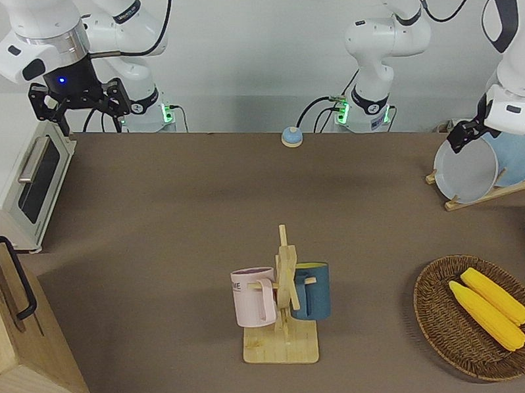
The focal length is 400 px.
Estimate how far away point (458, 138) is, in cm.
78.2
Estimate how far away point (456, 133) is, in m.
0.784
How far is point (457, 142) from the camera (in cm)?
79.1
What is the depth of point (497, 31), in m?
0.628
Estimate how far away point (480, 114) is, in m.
0.745
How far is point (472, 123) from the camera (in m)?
0.768
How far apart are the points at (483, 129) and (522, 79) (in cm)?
16.1
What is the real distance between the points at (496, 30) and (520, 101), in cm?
12.0
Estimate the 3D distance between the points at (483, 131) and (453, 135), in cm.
5.2
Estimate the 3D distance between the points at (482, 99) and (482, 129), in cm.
6.7
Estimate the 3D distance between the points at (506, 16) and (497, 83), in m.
0.105
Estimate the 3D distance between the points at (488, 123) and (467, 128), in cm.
9.4
